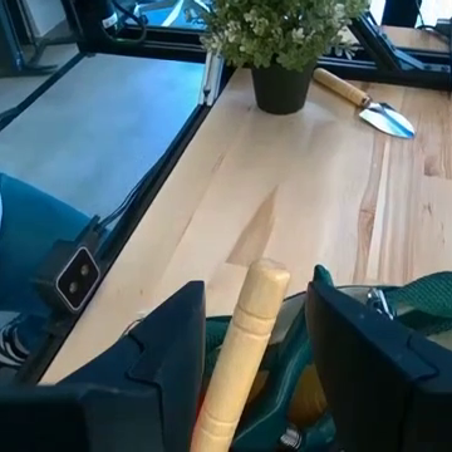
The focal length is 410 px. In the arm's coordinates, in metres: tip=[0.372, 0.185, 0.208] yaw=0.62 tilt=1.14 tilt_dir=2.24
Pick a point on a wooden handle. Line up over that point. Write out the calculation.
Wooden handle: at (241, 328)
Spot straight below the gripper: (272, 422)
Offset right in the picture ~ -0.009 m
Offset up in the picture ~ 0.016 m
Picture right, in the arm's axes = (cos(yaw), sin(yaw)) = (cos(0.62), sin(0.62)) = (0.814, 0.581)
Picture up, in the arm's axes = (-sin(yaw), cos(yaw)) = (-0.581, 0.814)
Move = offset right * picture right + offset up * picture up = -0.009 * (0.814, 0.581) + 0.016 * (-0.581, 0.814) = (-0.017, 0.008) m
Goal = tip + move = (0.372, 0.185) + (-0.017, 0.008) = (0.355, 0.193) m
Distance to move = sqrt((-0.017)**2 + 0.008**2) = 0.019 m
Lined up already (within 0.02 m)? 0.019 < 0.02, so yes
